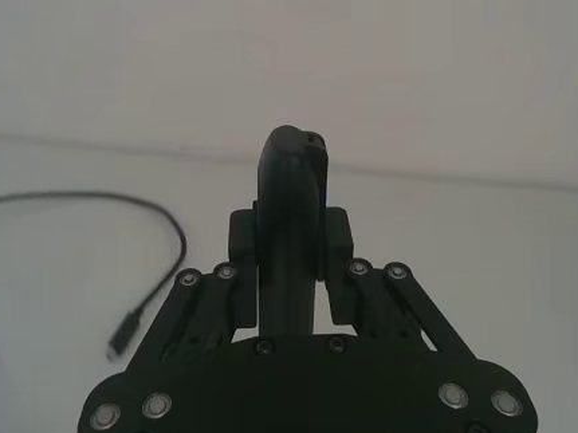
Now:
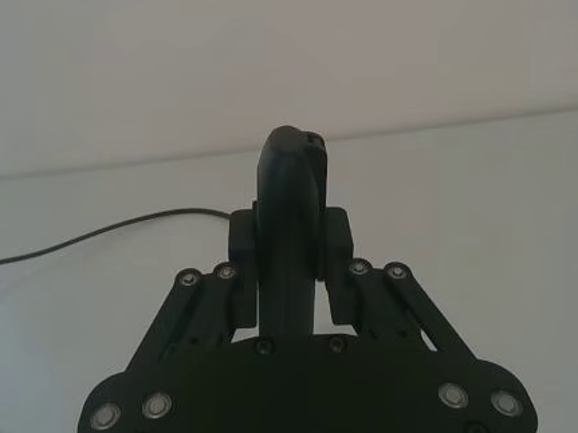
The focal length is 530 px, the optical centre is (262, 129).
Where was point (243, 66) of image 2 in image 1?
[209, 81]
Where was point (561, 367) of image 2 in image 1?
hidden
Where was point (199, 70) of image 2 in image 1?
[167, 73]
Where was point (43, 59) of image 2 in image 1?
[15, 20]
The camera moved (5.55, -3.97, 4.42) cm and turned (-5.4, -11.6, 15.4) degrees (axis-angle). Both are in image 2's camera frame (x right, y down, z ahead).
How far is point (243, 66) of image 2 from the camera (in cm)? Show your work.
In image 1: (209, 81)
Lens distortion: small
With the camera's turn undone = (209, 81) rotated by (5.4, 11.6, -15.4) degrees = (298, 32)
Shift in x = 298 - 243 = 55 px
Pixels from centre = 298 - 262 = 36 px
Depth = (focal length * move right - pixels from centre * move ahead) / shift = (530 * 5.55 - 36 * 4.42) / 55 = (2941.5 - 159.12) / 55 = 2782.38 / 55 = 50.6 cm
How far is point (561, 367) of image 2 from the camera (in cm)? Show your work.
In image 1: hidden, so can't triangulate
Depth by eye: about 25.6 cm
